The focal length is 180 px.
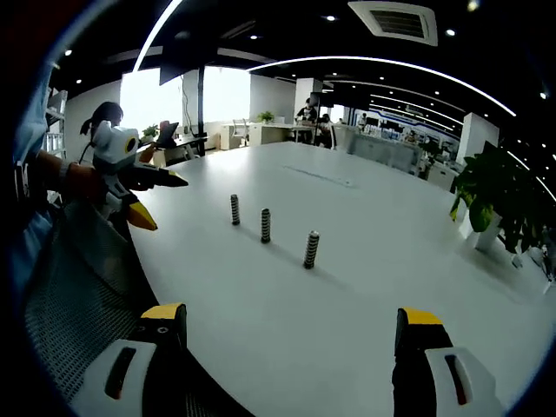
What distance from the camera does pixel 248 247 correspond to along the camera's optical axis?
0.962 feet

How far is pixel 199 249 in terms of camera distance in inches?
10.86

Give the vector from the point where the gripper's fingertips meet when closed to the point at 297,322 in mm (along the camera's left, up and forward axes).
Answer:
(-8, -52, 63)

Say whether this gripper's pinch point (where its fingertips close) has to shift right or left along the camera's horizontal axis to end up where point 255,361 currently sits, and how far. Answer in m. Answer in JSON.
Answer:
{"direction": "left", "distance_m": 0.035}

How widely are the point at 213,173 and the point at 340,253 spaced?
0.52 m

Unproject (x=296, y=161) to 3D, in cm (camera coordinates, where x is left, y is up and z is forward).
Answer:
(-4.3, 27.4, 78.6)

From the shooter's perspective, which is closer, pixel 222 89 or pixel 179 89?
pixel 179 89

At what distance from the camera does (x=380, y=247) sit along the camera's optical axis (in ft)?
1.03

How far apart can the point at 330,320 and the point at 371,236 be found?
0.21 m

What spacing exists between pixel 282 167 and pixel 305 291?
1.834 ft

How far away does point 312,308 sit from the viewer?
205 millimetres

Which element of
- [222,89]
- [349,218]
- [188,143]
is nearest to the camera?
[349,218]

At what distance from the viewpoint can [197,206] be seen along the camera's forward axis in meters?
0.40

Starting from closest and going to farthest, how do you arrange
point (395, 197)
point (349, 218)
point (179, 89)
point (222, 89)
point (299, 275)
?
point (299, 275)
point (349, 218)
point (395, 197)
point (179, 89)
point (222, 89)

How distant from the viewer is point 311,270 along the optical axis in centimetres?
26.0

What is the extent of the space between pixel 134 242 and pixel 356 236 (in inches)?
17.18

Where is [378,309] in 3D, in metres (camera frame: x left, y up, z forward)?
(-0.120, -0.114, 0.202)

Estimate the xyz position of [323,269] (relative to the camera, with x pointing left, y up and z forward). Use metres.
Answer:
(-0.054, -0.069, 0.263)

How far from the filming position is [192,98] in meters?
3.18

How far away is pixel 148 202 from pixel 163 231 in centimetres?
17.9

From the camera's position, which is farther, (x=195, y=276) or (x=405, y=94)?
(x=405, y=94)

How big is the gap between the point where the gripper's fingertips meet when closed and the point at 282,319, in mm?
82

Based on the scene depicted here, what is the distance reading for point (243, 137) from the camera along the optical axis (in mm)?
4086

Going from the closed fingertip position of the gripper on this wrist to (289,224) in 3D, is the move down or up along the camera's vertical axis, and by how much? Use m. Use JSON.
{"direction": "up", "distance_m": 0.058}

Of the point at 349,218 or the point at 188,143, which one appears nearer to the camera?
the point at 349,218

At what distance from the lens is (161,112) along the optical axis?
281.9 cm

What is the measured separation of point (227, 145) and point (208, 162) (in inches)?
162.63
